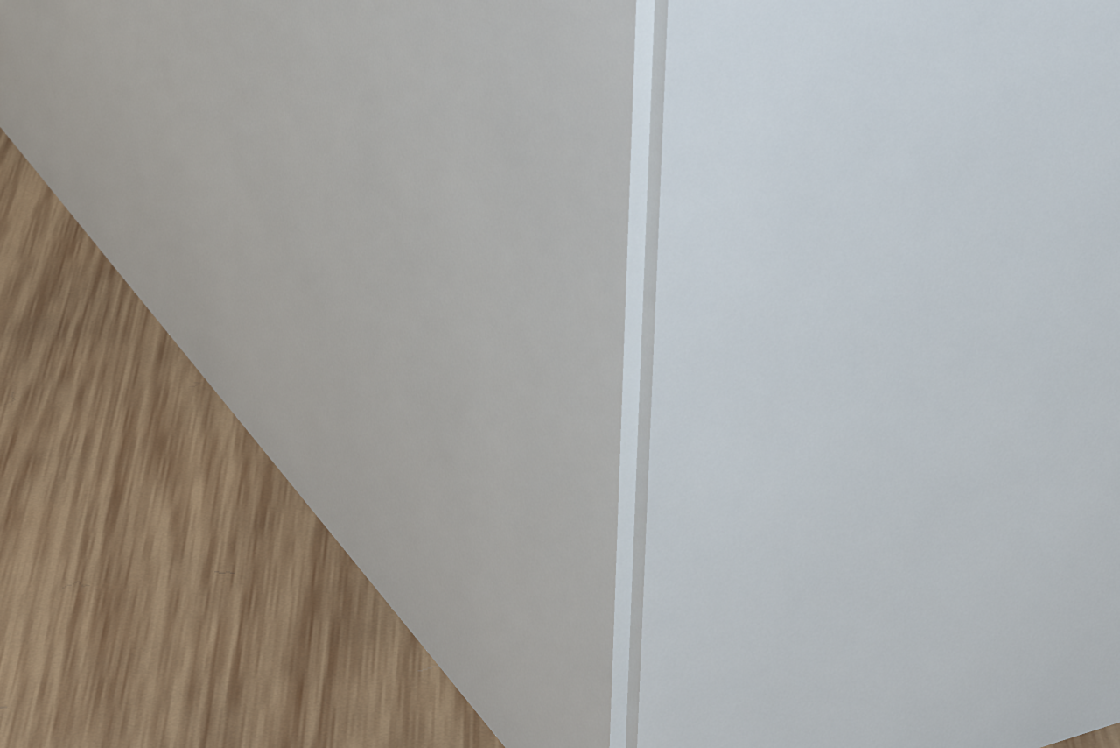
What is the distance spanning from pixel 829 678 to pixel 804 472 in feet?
0.166

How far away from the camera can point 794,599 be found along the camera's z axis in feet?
1.883

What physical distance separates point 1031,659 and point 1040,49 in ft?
0.456

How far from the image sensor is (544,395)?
1.861 ft

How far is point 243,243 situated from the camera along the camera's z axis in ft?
2.312

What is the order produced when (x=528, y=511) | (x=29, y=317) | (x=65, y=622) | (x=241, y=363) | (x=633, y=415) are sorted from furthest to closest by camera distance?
(x=29, y=317)
(x=241, y=363)
(x=65, y=622)
(x=528, y=511)
(x=633, y=415)

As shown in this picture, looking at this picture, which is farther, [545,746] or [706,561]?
[545,746]

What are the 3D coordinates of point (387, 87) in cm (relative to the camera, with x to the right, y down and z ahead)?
(-3.5, -5.8, 60.5)

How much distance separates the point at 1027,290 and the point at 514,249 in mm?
97

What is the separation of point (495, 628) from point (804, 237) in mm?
125

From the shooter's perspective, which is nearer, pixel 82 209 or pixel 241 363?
pixel 241 363

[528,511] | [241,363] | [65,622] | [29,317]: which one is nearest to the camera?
[528,511]

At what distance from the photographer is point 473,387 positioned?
1.961 feet

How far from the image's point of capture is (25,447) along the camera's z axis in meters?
0.724

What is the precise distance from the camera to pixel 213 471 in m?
0.716

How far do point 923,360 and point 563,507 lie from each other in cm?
7.4

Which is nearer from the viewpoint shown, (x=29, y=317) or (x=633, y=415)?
(x=633, y=415)

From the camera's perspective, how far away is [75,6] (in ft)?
2.576

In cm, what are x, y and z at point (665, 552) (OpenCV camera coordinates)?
(1.9, 3.3, 55.3)

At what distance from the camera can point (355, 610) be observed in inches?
26.25

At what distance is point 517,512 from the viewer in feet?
1.940

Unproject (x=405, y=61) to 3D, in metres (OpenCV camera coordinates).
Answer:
(-0.031, -0.062, 0.593)

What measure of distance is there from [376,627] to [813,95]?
19.5cm
